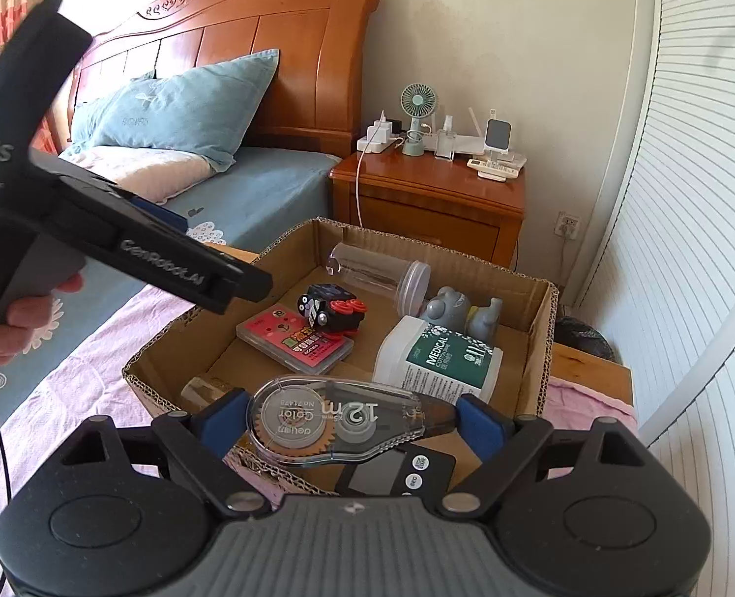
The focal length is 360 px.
The camera depth at the point at (463, 34) is 34.0 inches.
From the camera's viewpoint, the closer of the point at (397, 205) and the point at (485, 478) is the point at (485, 478).
Going straight from the point at (397, 205) to the point at (463, 34) covers 24.1 inches.
From where the picture was taken, the point at (602, 207) is about 39.1 inches away.
The camera depth at the point at (401, 122) is 40.9 inches.
The estimated distance from the point at (406, 283) to the point at (393, 209) is 23.0 inches.
Ranking the point at (393, 209) and the point at (406, 283) by depth, the farther comes out as the point at (393, 209).
Straight-line distance, the point at (602, 207) to the point at (485, 478): 48.7 inches.
